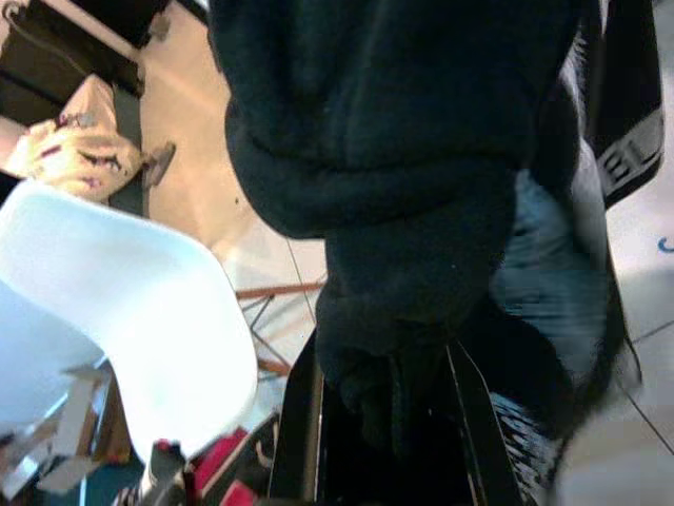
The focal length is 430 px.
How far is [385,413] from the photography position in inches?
2.61

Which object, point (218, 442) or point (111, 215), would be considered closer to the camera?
point (218, 442)

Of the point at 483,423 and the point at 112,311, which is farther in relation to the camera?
the point at 112,311

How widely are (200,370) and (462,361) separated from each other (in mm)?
881

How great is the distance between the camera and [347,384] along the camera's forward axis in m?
0.066

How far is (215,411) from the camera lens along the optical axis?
82.2 cm

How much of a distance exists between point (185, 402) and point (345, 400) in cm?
90.5

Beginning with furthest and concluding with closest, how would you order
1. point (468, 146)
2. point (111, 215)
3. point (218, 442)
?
point (111, 215) > point (218, 442) > point (468, 146)

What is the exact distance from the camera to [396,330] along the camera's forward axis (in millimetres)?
66

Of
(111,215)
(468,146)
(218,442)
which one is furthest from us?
(111,215)

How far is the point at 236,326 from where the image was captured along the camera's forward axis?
0.833m

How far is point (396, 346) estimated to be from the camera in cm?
6.3

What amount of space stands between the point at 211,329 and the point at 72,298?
0.322 metres

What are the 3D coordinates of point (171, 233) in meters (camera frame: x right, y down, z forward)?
(-0.351, -0.039, 0.897)

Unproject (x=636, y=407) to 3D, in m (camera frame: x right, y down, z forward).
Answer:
(0.513, 0.267, 0.734)

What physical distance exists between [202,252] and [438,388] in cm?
88.3

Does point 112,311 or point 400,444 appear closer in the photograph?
point 400,444

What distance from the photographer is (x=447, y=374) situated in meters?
0.070

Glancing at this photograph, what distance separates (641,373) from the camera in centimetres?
74.4

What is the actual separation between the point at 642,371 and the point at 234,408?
2.406ft

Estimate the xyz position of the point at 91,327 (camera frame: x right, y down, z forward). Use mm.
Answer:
(-554, 168, 954)

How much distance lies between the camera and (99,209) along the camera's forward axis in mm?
856
